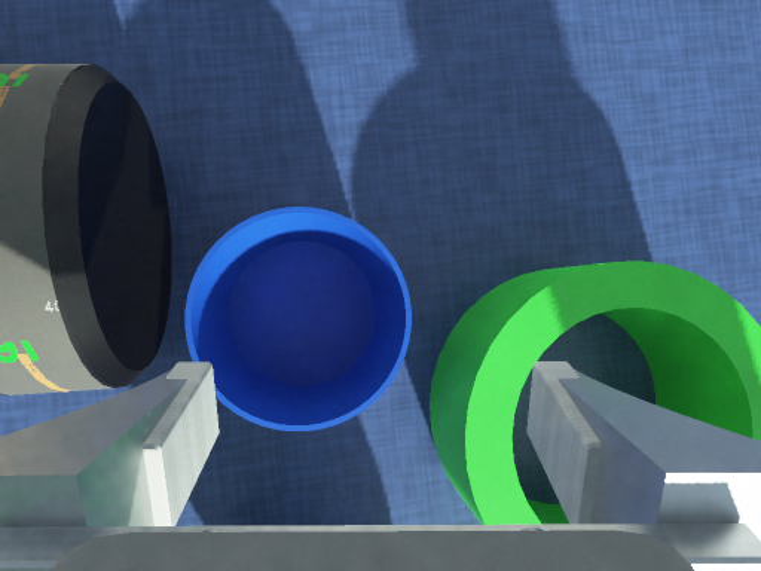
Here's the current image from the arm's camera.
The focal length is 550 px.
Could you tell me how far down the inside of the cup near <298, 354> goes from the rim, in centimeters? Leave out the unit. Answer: 4.5
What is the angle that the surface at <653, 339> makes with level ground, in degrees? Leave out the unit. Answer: 90
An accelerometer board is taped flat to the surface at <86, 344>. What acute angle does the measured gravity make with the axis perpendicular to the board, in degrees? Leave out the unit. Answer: 59
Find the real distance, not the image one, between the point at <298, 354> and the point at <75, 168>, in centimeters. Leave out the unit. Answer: 9.8
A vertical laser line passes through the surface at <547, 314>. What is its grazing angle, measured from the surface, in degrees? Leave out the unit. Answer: 90
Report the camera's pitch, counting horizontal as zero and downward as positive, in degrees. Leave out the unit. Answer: 83
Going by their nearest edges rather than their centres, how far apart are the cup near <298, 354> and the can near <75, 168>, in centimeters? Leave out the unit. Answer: 1.4
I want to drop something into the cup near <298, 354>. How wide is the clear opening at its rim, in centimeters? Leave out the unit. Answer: 5.7
